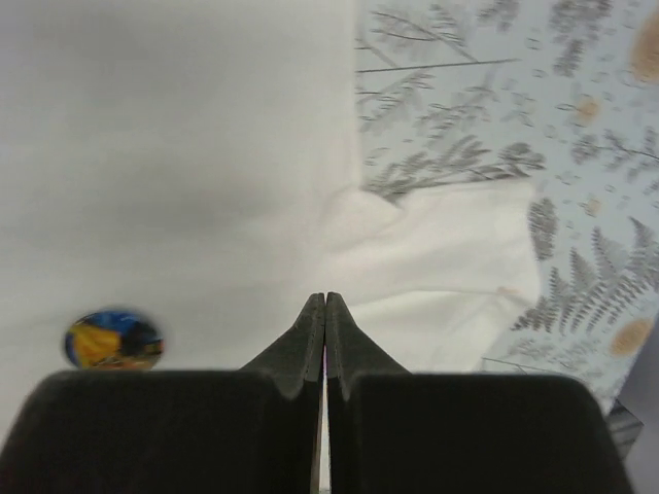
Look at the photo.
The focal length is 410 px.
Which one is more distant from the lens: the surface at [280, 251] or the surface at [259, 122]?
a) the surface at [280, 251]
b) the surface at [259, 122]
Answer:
a)
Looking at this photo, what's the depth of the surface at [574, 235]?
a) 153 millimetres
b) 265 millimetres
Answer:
b)
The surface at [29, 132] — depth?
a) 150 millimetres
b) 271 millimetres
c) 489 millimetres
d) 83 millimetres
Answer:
a)
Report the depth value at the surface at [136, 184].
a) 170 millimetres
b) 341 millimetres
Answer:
a)
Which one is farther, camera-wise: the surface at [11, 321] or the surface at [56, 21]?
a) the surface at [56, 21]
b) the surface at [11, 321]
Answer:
b)
